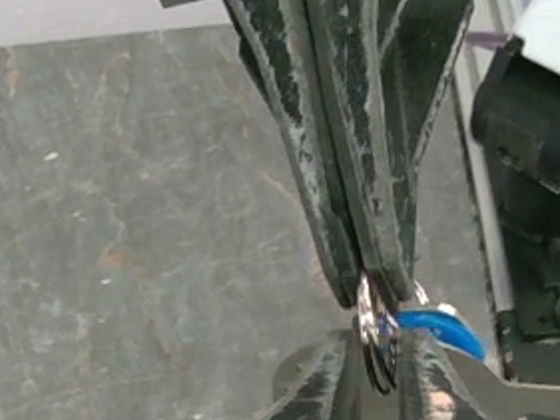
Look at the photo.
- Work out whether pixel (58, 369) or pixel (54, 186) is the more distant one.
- Pixel (54, 186)
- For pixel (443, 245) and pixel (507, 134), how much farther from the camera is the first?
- Approximately 3.9 inches
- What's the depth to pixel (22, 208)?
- Approximately 27.1 inches
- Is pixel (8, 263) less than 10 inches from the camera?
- No
